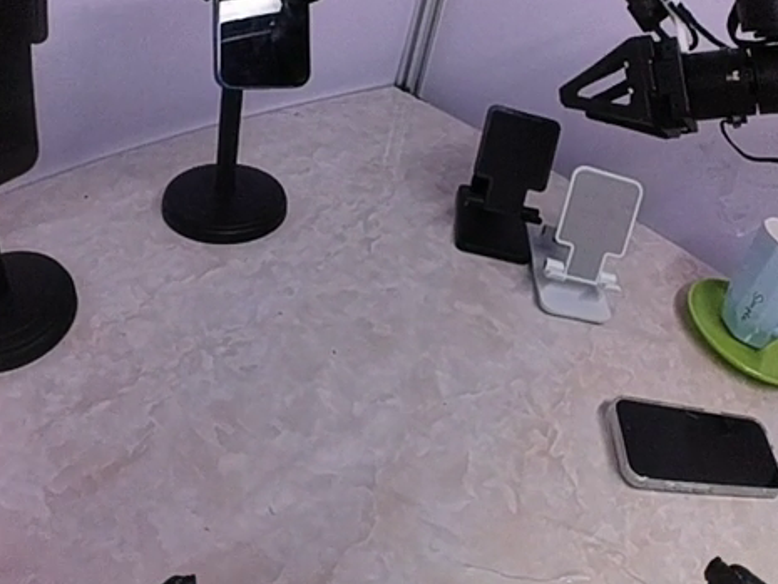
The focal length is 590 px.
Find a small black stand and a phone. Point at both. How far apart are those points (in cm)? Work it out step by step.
Small black stand: at (519, 143), depth ≈ 50.9 cm
Phone: at (671, 447), depth ≈ 39.4 cm
Offset in the image plane ≈ 26.6 cm
Depth offset = 50.9 − 39.4 = 11.5 cm
Distance = √(offset in the image plane² + depth offset²) = √(26.6² + 11.5²) = 29.0 cm
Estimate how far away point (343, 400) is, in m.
0.369
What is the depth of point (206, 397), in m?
0.342
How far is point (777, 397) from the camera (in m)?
0.488
